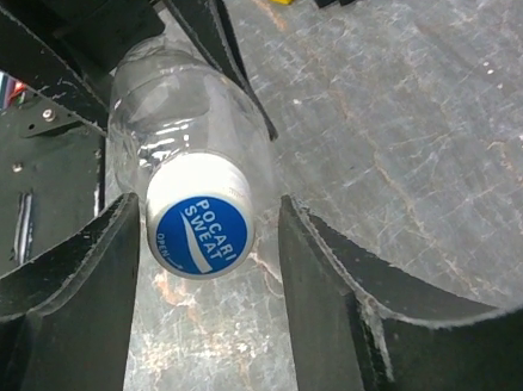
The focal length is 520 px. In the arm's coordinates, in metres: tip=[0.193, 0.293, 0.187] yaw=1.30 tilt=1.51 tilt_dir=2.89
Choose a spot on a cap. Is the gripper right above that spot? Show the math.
Cap: pixel (197, 200)
Going straight down, the gripper lands at: (209, 201)
Error right in the image: about 0.001 m
Error up in the image: about -0.007 m
Image right, in the arm's axes = (cos(yaw), sin(yaw)) = (cos(1.30), sin(1.30)) = (0.267, 0.964)
Image up, in the arm's axes = (-sin(yaw), cos(yaw)) = (-0.964, 0.267)
Move = error right * image right + error up * image up = 0.001 * (0.267, 0.964) + (-0.007) * (-0.964, 0.267) = (0.007, -0.001) m
Goal = tip + move = (0.193, 0.293) + (0.007, -0.001) = (0.200, 0.292) m
Distance to move = sqrt(0.007^2 + (-0.001)^2) = 0.007 m
Lined up (within 0.02 m)? 0.007 < 0.02, so yes
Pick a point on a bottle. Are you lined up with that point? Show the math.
Bottle: pixel (186, 150)
Going straight down, the gripper lands at: (209, 201)
Error right in the image: about -0.006 m
Error up in the image: about 0.016 m
Image right, in the arm's axes = (cos(yaw), sin(yaw)) = (cos(1.30), sin(1.30)) = (0.267, 0.964)
Image up, in the arm's axes = (-sin(yaw), cos(yaw)) = (-0.964, 0.267)
Move = error right * image right + error up * image up = -0.006 * (0.267, 0.964) + 0.016 * (-0.964, 0.267) = (-0.017, -0.002) m
Goal = tip + move = (0.193, 0.293) + (-0.017, -0.002) = (0.176, 0.291) m
Distance to move = sqrt((-0.017)^2 + (-0.002)^2) = 0.017 m
Lined up (within 0.02 m)? 0.017 < 0.02, so yes
